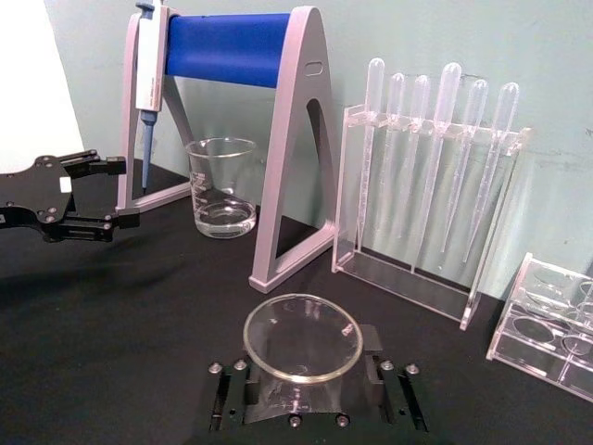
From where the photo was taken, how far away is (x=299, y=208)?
0.532 m

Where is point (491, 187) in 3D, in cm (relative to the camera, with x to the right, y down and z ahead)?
(19.2, -3.4, 35.3)

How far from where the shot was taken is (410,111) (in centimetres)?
33.2

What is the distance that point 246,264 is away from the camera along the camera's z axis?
0.435 m

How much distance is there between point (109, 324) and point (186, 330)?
0.245 ft

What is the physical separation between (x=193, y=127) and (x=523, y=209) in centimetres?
51.0

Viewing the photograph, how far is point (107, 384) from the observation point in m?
0.285

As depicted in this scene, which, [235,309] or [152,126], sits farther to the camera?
[152,126]

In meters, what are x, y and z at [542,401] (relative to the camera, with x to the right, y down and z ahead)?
(0.192, 0.139, 0.280)

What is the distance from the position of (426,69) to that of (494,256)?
0.665 ft

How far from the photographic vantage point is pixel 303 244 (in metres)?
0.452

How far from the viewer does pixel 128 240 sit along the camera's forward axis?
0.479 meters

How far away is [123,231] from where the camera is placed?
50.2 centimetres

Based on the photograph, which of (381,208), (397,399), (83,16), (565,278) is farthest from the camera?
(83,16)

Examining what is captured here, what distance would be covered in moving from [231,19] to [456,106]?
0.241 metres

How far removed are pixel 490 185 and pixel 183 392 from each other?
0.331 m

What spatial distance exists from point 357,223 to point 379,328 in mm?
123

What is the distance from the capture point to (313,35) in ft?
1.076

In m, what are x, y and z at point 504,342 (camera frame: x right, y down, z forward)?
(0.188, 0.107, 0.323)

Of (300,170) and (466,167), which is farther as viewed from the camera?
(300,170)

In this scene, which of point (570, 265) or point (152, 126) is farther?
point (152, 126)

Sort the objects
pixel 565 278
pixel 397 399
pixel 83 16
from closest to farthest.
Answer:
1. pixel 397 399
2. pixel 565 278
3. pixel 83 16

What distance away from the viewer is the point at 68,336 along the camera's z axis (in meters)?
0.329
